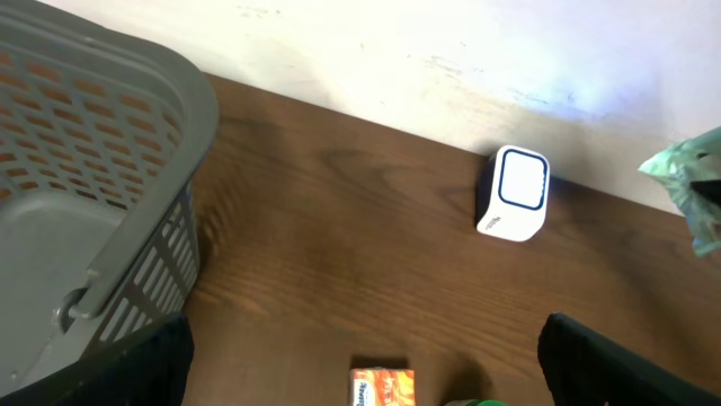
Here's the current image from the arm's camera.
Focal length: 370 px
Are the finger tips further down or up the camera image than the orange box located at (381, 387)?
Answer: up
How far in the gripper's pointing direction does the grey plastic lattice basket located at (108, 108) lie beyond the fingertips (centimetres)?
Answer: about 23.0 centimetres
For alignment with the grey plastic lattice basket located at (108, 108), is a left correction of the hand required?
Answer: yes
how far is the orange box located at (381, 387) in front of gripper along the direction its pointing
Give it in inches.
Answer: about 8.0 inches
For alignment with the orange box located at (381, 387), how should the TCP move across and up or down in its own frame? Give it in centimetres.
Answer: right by 2.0 centimetres, down by 28.8 centimetres
